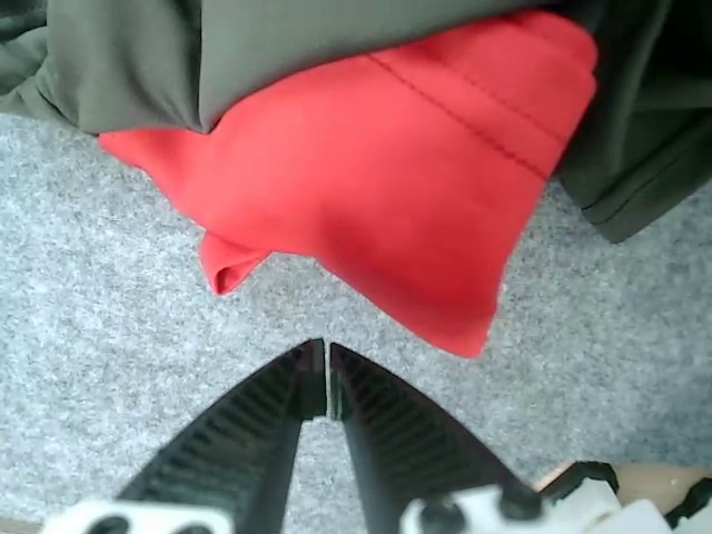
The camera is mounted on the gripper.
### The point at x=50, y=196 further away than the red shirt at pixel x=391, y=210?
Yes.

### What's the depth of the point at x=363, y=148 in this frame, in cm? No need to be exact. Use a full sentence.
The distance from the camera to the point at x=363, y=148 is 11cm.

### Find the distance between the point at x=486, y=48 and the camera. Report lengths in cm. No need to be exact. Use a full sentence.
The point at x=486, y=48 appears at a camera distance of 9cm.

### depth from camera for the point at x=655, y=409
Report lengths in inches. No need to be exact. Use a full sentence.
Looking through the camera, the point at x=655, y=409 is about 8in away.

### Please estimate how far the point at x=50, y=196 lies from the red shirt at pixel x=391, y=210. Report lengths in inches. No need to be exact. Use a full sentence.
The estimated distance from the red shirt at pixel x=391, y=210 to the point at x=50, y=196 is 6in.

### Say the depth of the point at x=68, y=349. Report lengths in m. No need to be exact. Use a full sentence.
The point at x=68, y=349 has a depth from the camera of 0.21m.

